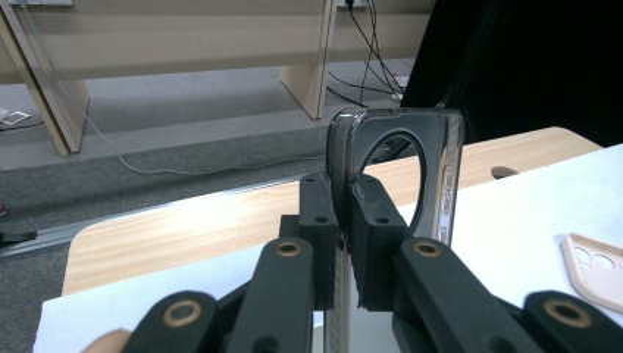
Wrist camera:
Prompt: Of the two, the spot at (60, 146) and the spot at (348, 134), which one is farther back?
Response: spot at (60, 146)

Prompt: The spot at (107, 52) and the spot at (221, 221): distance, in inches? Just the number.
Response: 50.4

Prompt: Can you tell how far the spot at (509, 194) is from the camera, in inches? Just the number.
Response: 15.9

Prompt: Quick one: depth of the spot at (107, 52), in inches? Just the number.
Response: 50.1

Prompt: Range to the spot at (147, 93), in inches? Just the number.
Response: 75.3

Prompt: Looking at this photo, would you say the spot at (221, 221) is nearer to the camera than the spot at (244, 265)?
Response: no

